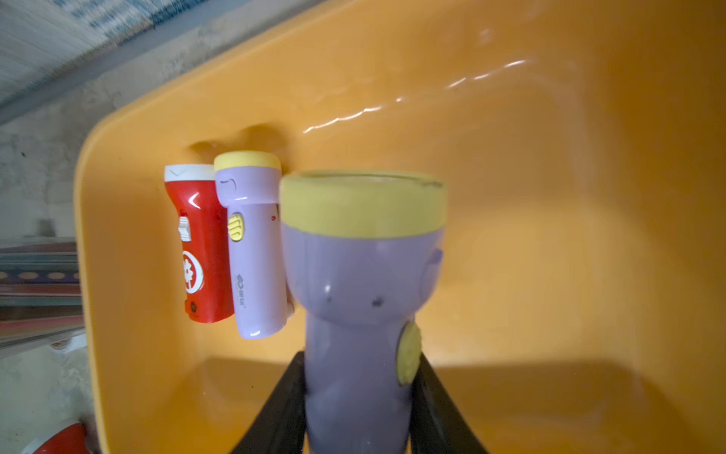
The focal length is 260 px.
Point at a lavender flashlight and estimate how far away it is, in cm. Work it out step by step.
Position in the image: (248, 174)
Edge pixels: (246, 151), (260, 338)
Size in pixels = sqrt((260 - 246)**2 + (338 - 151)**2) = 188 px
Physical size ~ 12.1 cm
Depth = focal length * physical size / size in pixels = 260 * 12.1 / 188 = 16.7 cm
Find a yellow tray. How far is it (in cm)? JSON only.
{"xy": [558, 104], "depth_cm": 15.0}
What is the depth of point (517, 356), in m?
0.16
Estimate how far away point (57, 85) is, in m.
0.33
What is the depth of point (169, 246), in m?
0.23
